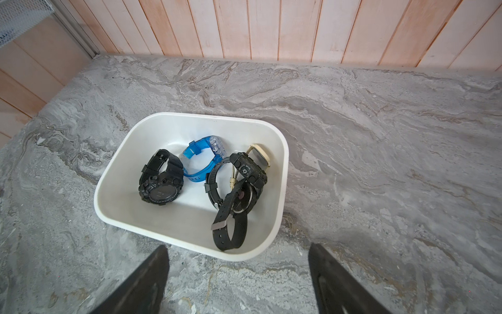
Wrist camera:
Estimate, in the real 3D scene, the distance from the chunky black watch at [159, 189] to the blue watch at [211, 142]. Reply in plain English. -> Just about 9.7 centimetres.
Give me the width of the white storage box at [178, 223], please. Reply in plain English. -> 16.7 centimetres or so.
From the camera, how far is the blue watch at [211, 142]? Reply in plain English. -> About 27.4 centimetres from the camera.
